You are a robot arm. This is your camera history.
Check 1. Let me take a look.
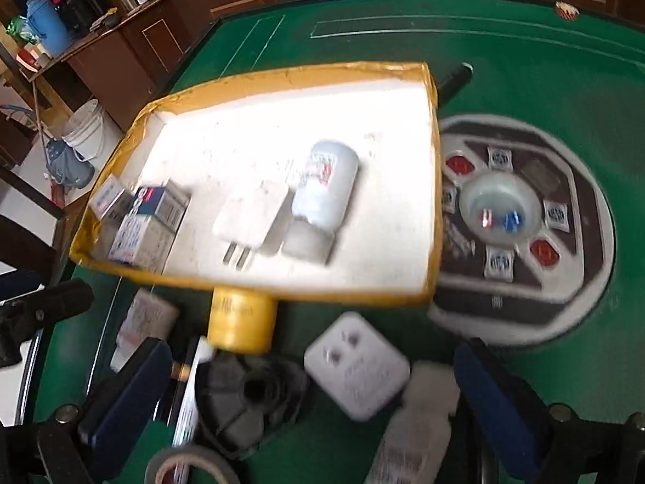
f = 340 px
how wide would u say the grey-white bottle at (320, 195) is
Maybe 34 millimeters.
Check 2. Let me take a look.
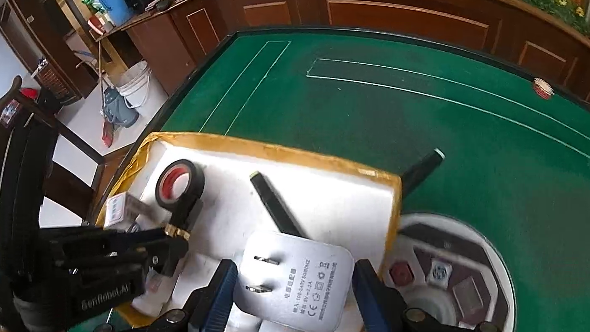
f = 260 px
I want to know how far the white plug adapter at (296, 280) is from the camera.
About 102 millimeters.
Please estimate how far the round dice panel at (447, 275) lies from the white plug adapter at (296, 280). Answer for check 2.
~155 millimeters
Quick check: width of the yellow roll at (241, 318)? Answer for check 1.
37 millimeters
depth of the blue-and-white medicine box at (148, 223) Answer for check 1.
Somewhere near 235 millimeters.
